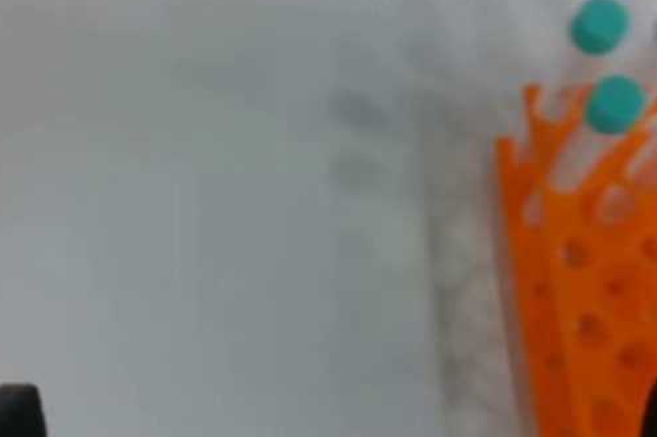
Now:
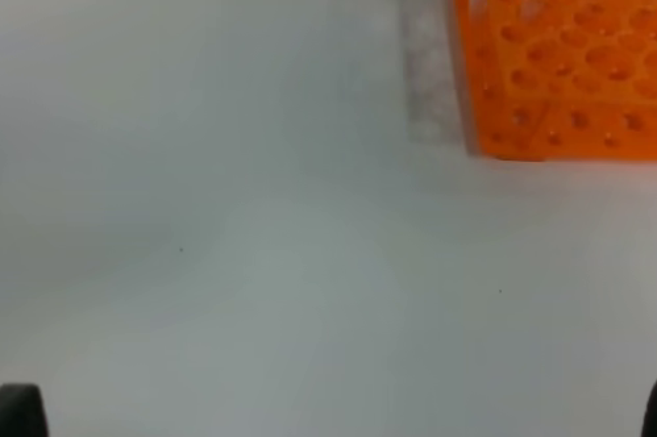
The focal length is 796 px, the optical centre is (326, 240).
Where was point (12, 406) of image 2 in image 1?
on the gripper
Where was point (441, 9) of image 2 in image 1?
[486, 208]
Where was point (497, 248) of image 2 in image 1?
out of view
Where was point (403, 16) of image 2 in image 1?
[434, 227]
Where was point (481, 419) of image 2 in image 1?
out of view
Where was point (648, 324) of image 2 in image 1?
out of view
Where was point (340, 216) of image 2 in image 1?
out of view
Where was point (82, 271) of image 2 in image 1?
out of view
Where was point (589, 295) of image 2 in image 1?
out of view
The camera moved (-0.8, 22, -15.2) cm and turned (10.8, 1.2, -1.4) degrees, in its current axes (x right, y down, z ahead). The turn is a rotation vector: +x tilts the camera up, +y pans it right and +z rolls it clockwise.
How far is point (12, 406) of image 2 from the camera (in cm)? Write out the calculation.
Match in image 1: it moves with the camera, so can't triangulate
Depth ≈ 10.6 cm
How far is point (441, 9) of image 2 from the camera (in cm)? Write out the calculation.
Match in image 1: (486, 208)
Lens distortion: small
Without the rotation = (486, 208) rotated by (-10.8, -1.2, 1.4) degrees = (469, 363)
Disparity in y = 363 - 9 = 354 px
Pixels from centre = 363 - 240 = 123 px
Depth = (focal length · move down - pixels from centre · move ahead) / disparity = (796 · 22 - 123 · (-15.2)) / 354 = (17512 - (-1869.6)) / 354 = 19381.6 / 354 = 54.8 cm
